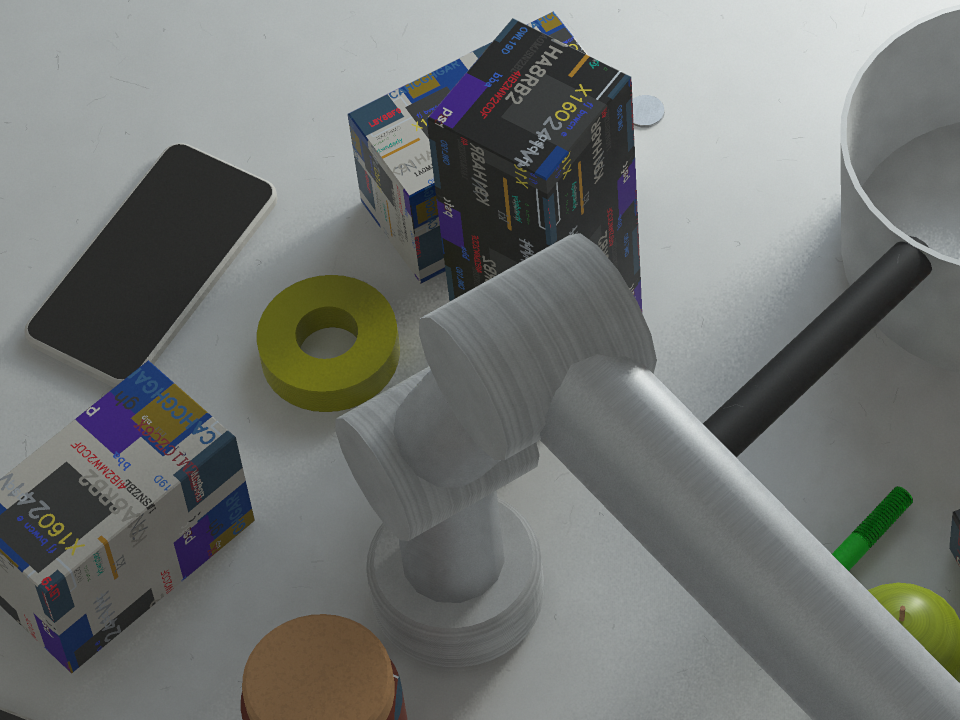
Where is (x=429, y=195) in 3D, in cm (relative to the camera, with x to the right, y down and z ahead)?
(-2.5, -8.2, 174.2)

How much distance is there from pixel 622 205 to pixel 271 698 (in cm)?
31.0

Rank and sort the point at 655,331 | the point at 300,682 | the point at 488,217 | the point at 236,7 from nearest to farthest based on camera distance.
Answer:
1. the point at 300,682
2. the point at 488,217
3. the point at 655,331
4. the point at 236,7

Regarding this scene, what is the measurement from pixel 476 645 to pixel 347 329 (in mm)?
211

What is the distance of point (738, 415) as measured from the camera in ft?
5.24

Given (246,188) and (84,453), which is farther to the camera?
(246,188)

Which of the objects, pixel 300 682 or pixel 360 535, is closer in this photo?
pixel 300 682

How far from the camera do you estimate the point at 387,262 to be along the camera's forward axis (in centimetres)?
180.6

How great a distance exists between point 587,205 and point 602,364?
1.034 feet

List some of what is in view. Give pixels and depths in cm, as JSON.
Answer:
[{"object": "phone", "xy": [151, 264], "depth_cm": 180.5}, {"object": "coin", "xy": [647, 111], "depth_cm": 184.8}]

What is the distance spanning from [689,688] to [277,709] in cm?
22.6

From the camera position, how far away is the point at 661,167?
182.9 centimetres

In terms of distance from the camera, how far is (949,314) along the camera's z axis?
67.13 inches

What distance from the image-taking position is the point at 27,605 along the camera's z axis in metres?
1.66

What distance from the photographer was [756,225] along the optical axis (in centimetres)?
180.4

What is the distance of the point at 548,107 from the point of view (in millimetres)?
1604

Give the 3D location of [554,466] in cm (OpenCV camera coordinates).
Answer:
(3.7, 5.3, 173.0)

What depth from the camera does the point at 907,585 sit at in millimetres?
1623
